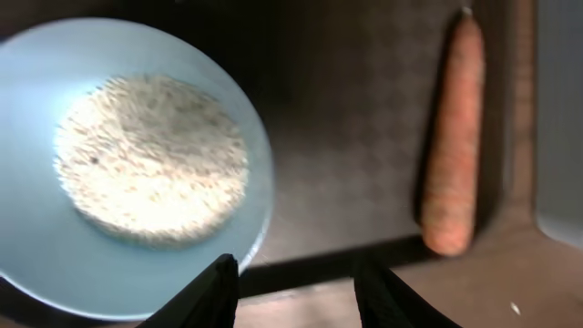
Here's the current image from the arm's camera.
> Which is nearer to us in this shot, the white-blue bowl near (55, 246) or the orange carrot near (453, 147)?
the white-blue bowl
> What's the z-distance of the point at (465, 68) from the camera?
6.0 inches
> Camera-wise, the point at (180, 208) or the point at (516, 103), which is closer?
the point at (180, 208)
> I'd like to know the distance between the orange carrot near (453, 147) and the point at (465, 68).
1.6 inches
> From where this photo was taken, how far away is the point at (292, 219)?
6.9 inches
